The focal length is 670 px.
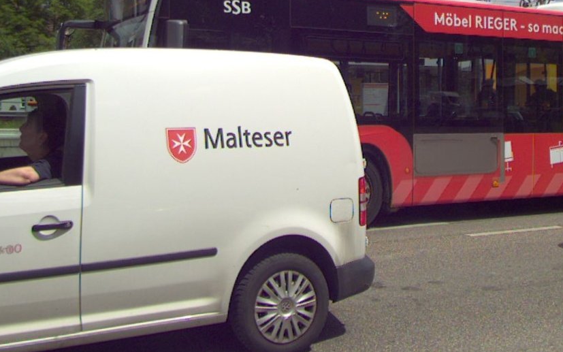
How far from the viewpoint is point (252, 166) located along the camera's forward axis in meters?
3.93

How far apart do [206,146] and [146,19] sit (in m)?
3.51

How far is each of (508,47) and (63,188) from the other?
10.3 metres

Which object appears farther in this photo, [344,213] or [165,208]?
[344,213]

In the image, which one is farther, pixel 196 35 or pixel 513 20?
pixel 513 20

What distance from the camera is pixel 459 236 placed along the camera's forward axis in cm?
781

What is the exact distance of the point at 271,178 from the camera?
400 cm

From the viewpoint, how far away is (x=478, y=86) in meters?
11.1

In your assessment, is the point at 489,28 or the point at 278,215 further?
the point at 489,28

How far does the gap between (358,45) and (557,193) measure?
4.13 m

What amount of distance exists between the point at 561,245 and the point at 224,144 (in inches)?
193

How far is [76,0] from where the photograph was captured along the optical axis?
51848mm

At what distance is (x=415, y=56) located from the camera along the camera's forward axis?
11.5 meters

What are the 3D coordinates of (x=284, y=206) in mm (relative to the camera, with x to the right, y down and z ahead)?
(12, 171, 4017)

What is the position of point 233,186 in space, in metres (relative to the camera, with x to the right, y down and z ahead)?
(-0.28, 0.05, 3.88)

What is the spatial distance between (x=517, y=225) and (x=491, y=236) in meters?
1.06

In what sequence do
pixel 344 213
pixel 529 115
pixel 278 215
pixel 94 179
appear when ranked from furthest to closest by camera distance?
1. pixel 529 115
2. pixel 344 213
3. pixel 278 215
4. pixel 94 179

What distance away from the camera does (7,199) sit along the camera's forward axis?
3.35 m

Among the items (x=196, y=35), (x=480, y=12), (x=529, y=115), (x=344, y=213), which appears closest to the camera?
(x=196, y=35)

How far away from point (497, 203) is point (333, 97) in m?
6.57

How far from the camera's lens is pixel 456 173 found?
8.83 meters

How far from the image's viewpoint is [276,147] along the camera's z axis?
4015 millimetres

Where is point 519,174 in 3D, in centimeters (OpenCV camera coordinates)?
(328, -3, 935)
